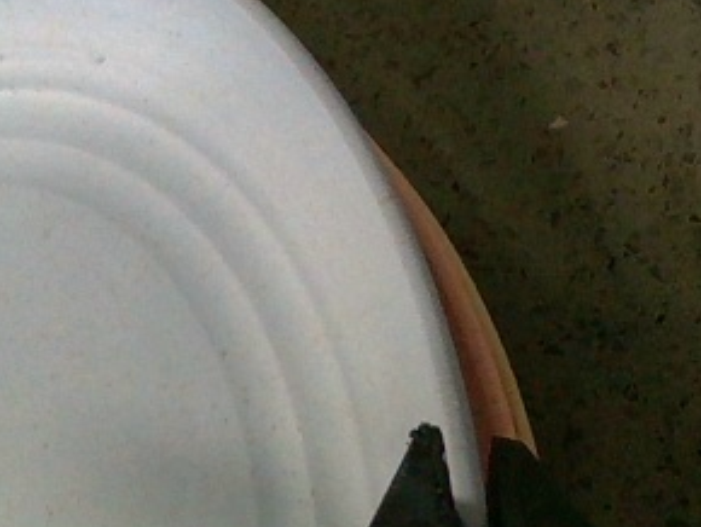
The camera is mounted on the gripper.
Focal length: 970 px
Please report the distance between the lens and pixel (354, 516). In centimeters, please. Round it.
12
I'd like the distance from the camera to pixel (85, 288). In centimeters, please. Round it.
15
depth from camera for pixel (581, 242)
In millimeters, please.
156
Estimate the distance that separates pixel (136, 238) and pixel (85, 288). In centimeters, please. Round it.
1
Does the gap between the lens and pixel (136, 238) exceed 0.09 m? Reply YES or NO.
YES
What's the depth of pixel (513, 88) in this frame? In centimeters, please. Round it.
17
